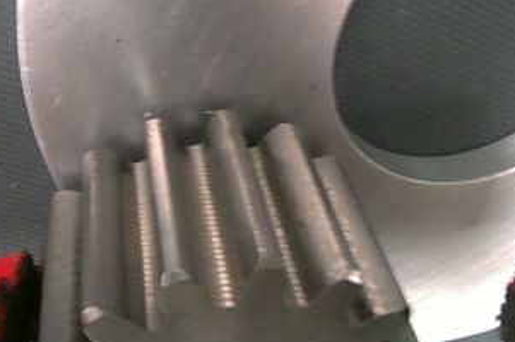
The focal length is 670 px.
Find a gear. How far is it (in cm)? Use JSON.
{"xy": [223, 327], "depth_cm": 7.5}
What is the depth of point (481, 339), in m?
0.16
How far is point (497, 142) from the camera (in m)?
0.12
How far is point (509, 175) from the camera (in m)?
0.12
